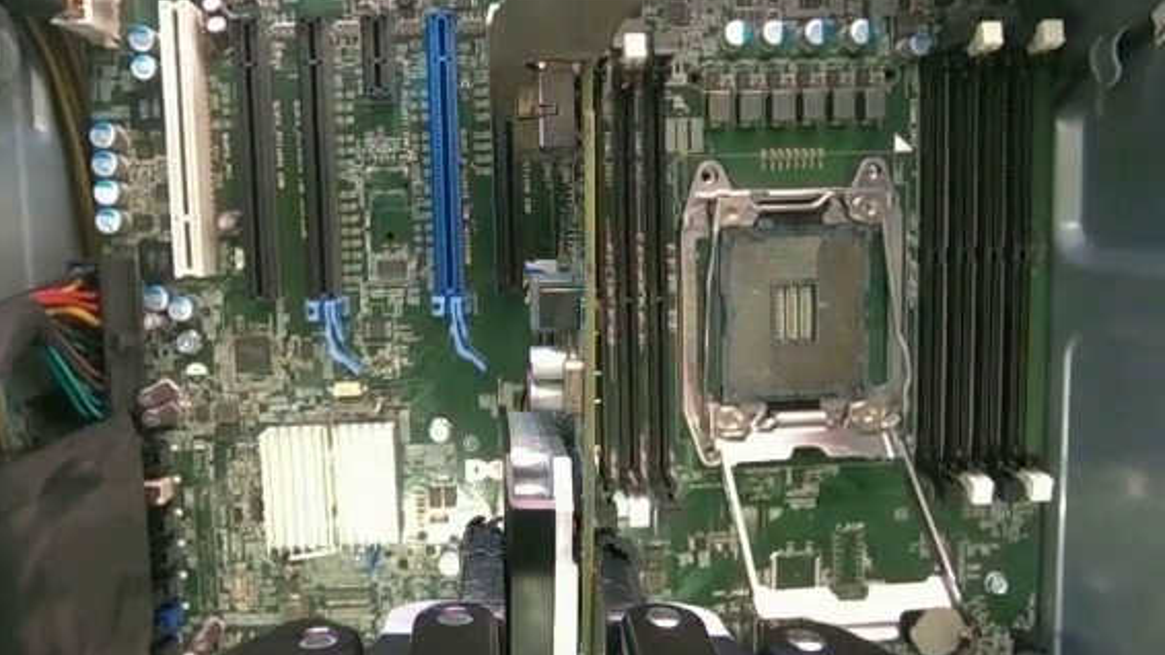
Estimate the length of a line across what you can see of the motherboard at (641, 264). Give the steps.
Physical size ≈ 30.8 cm
Edge pixels: (141, 287), (1043, 246)
Size in the image = √((1043 − 141)² + (287 − 246)²) = 903 px
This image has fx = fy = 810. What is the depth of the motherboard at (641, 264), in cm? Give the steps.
Depth = focal length × physical size / size in the image = 810 × 30.8 / 903 = 27.6 cm
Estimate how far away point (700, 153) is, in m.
0.27
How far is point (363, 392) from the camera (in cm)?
27.5
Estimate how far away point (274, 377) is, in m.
0.27
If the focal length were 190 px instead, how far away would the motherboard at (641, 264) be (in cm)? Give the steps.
Depth = focal length × physical size / size in the image = 190 × 30.8 / 903 = 6.5 cm
